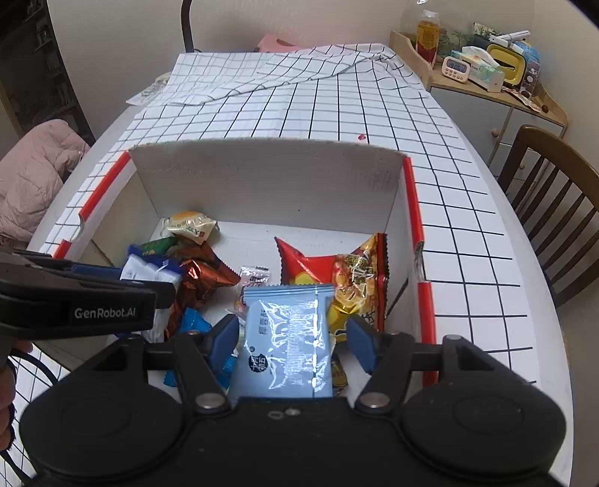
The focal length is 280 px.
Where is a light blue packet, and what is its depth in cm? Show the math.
Location: (290, 337)
Edge pixels: (244, 343), (333, 343)
Apparent size = 333 - 244 = 89 px
Actual size ≈ 5.3 cm
Depth = focal length × actual size / apparent size = 280 × 5.3 / 89 = 16.7 cm
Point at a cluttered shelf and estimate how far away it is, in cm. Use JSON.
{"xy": [483, 71], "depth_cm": 51.2}
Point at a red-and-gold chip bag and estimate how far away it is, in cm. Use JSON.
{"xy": [337, 270], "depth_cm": 20.3}
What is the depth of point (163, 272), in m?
0.187
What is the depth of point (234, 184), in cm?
26.9
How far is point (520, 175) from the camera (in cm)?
60.4
